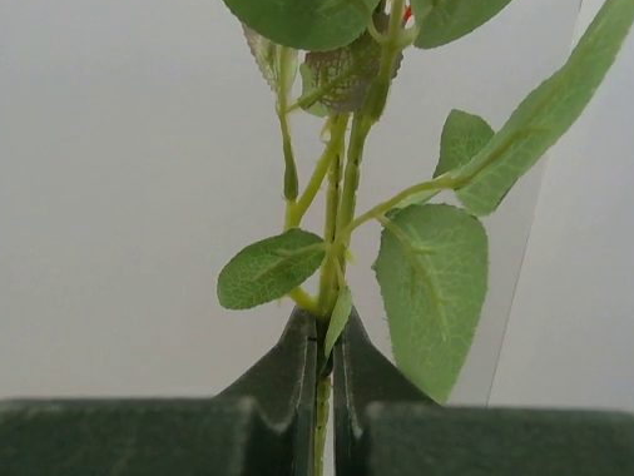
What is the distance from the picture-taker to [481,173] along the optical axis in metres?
0.104

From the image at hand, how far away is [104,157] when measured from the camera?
52.3cm

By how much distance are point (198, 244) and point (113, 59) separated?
0.211 meters

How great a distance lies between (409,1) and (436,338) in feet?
0.234

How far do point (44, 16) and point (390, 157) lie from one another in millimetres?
374

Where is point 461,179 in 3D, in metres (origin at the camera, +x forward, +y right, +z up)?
(0.105, 0.031, 0.012)

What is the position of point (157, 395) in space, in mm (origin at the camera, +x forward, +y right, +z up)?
(611, -199, -196)

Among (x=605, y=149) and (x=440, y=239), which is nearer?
(x=440, y=239)

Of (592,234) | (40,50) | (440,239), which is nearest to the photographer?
(440,239)

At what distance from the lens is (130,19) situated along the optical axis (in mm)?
492

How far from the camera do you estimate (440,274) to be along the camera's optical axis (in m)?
0.104

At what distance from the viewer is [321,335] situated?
11.5cm

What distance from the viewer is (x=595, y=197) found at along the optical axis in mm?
526

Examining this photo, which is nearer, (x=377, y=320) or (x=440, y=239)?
(x=440, y=239)

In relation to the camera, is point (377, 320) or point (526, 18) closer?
point (526, 18)

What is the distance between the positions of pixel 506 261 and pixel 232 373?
1.263ft

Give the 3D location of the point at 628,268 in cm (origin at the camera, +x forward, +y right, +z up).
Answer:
(47.8, 31.1, -3.1)

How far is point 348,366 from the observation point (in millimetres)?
93

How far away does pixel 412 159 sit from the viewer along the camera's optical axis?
568 mm

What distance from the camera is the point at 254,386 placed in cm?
8.4

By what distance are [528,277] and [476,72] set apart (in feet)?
0.878

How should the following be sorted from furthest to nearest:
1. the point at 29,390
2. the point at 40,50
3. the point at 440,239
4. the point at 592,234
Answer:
the point at 29,390, the point at 592,234, the point at 40,50, the point at 440,239

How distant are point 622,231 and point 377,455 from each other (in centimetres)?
55.0
